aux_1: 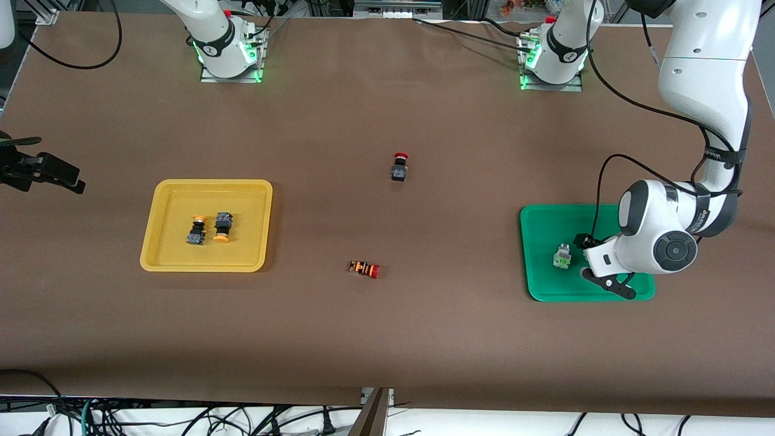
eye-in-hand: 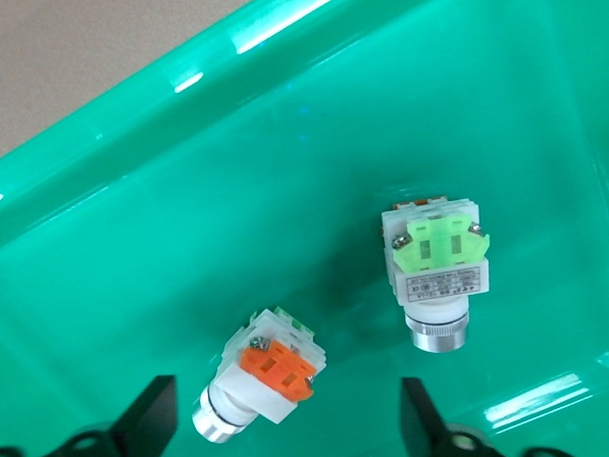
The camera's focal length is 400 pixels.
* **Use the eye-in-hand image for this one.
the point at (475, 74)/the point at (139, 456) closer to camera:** the point at (139, 456)
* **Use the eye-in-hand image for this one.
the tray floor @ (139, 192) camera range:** 172 mm
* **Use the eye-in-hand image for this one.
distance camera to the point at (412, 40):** 152 mm
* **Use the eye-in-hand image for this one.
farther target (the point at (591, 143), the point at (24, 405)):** the point at (24, 405)
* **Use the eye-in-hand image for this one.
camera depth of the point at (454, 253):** 150 mm
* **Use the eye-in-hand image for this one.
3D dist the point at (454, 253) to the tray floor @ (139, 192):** 133 mm
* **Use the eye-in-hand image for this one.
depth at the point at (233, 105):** 158 mm
